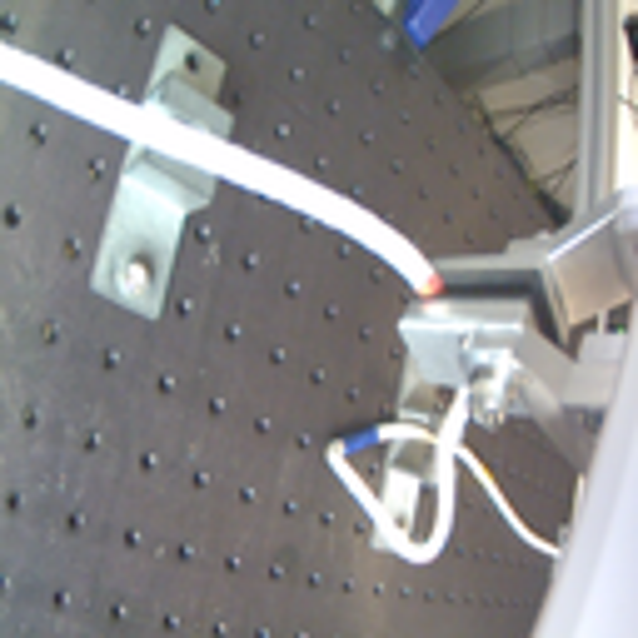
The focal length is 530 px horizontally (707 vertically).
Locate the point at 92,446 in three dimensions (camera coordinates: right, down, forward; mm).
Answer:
(-88, 36, 194)

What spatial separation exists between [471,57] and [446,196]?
2.146 ft

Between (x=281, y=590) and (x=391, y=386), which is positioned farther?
(x=391, y=386)

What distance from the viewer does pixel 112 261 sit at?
197 mm

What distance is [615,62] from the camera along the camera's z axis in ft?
1.701

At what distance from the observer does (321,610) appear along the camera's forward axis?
269mm

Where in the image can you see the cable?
(276, 181)

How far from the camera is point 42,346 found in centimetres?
18.1

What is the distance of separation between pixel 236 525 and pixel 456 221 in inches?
7.90

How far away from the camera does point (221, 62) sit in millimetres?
223

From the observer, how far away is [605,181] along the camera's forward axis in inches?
19.44

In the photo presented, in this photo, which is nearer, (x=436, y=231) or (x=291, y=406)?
(x=291, y=406)

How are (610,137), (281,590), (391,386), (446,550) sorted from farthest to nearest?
(610,137), (446,550), (391,386), (281,590)

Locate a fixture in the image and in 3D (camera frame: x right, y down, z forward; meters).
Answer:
(157, 186), at (-0.063, -0.041, 0.202)

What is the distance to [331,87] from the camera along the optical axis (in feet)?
0.879

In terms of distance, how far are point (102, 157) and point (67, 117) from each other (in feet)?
0.061

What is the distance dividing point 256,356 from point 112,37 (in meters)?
0.123

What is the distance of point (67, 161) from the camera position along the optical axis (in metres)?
0.186

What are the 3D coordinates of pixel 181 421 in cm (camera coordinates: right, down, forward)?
(-5.7, 3.1, 21.9)
